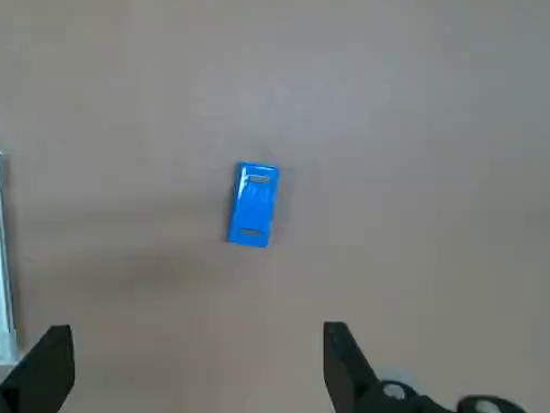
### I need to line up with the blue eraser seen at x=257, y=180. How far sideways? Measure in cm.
From here, 4.9 cm right.

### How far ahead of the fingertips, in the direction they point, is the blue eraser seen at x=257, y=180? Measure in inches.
Around 16.0 in to go.

